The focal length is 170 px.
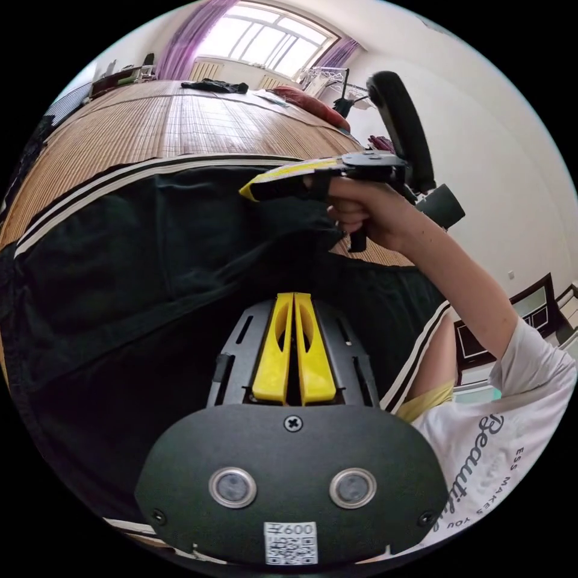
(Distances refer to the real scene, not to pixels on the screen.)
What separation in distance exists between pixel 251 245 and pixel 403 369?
0.410 metres

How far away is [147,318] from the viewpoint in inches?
5.55

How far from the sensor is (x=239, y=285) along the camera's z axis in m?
0.200

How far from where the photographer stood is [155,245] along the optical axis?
17.7 centimetres

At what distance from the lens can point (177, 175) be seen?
23.2cm

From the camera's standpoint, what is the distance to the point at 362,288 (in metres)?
0.334

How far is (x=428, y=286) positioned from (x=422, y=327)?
0.283 meters

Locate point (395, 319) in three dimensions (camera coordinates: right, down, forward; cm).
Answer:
(25.4, 6.3, 37.7)

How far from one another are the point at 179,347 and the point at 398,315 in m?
0.462

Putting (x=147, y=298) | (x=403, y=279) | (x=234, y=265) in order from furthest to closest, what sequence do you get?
(x=403, y=279), (x=234, y=265), (x=147, y=298)

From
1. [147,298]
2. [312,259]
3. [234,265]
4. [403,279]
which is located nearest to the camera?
[147,298]

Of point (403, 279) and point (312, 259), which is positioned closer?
point (312, 259)

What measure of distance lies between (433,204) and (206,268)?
3.453m

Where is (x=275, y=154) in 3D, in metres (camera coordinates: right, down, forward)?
(-0.055, -0.444, 0.435)

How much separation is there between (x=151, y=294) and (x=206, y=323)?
79mm

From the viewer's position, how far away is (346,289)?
1.006 feet

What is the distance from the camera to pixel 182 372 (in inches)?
5.63

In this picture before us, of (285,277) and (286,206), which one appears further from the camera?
(286,206)

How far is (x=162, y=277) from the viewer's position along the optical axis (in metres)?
0.172

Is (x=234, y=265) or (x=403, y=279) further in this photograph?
(x=403, y=279)

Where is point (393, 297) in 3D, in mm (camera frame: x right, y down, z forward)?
(269, 8, 411)

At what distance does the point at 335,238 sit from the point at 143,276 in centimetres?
33.4

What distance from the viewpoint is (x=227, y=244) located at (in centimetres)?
23.5
